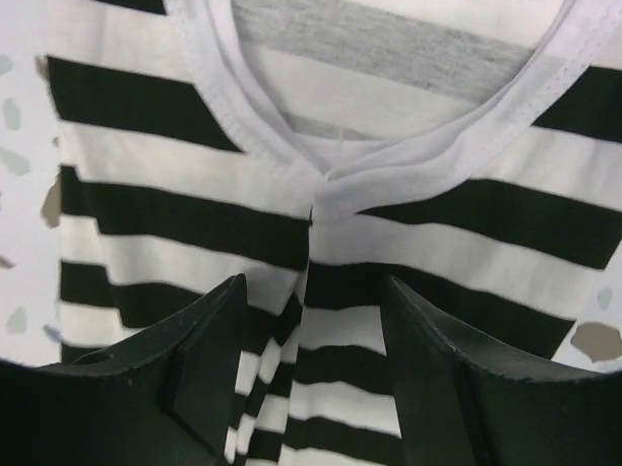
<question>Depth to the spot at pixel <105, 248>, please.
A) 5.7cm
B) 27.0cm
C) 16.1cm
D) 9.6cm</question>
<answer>C</answer>
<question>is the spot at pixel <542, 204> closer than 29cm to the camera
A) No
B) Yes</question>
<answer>B</answer>
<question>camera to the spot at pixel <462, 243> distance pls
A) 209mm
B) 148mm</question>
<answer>B</answer>
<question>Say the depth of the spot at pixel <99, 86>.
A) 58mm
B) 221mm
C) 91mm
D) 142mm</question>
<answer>D</answer>
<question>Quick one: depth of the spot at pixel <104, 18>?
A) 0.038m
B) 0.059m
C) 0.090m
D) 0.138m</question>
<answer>D</answer>
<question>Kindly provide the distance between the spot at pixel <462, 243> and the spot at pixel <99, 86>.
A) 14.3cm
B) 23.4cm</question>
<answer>A</answer>
